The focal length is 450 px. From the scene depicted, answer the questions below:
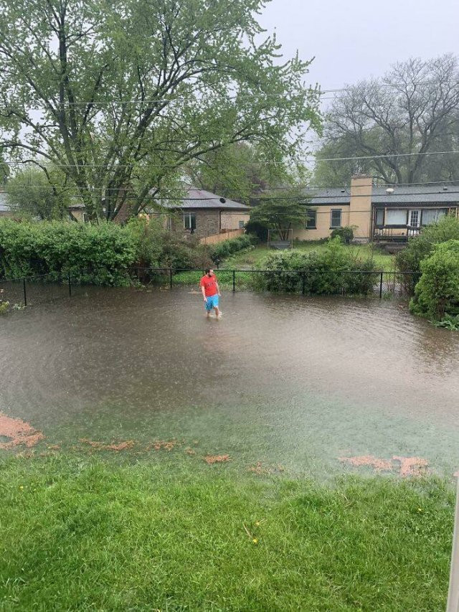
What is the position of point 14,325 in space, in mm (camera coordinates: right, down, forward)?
(-6378, 575, 13336)

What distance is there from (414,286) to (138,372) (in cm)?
1175

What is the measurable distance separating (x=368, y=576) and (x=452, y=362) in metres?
7.46

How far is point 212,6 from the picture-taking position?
67.5 feet

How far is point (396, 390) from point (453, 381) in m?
1.34

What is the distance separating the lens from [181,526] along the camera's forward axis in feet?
12.8

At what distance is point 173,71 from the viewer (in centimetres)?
2234

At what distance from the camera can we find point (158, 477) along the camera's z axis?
195 inches

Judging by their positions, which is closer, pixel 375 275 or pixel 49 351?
pixel 49 351

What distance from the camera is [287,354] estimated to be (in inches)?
402

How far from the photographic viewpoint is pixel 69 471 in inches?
199

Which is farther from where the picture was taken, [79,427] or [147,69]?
[147,69]

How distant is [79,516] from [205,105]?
22010mm

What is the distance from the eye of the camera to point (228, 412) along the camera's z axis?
7043 millimetres

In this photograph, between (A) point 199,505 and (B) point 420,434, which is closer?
(A) point 199,505

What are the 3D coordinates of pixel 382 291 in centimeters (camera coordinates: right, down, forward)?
(610, -57, 1789)

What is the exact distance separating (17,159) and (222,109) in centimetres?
1130

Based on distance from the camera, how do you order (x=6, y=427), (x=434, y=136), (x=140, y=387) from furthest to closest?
(x=434, y=136) → (x=140, y=387) → (x=6, y=427)

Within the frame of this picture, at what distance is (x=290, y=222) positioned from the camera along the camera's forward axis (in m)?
34.7

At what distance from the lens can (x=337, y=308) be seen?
15508mm

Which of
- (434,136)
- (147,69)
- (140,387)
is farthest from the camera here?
(434,136)

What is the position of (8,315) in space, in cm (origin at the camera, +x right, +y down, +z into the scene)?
(-729, 31, 1480)

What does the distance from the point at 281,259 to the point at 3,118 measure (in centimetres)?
1538
